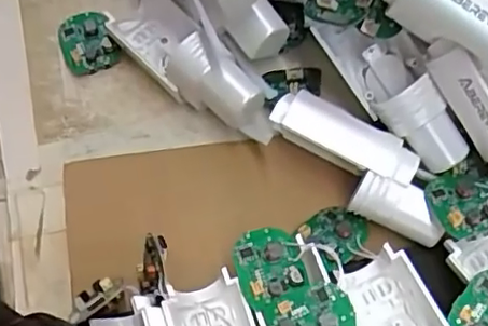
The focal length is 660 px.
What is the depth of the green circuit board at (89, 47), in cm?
34.4
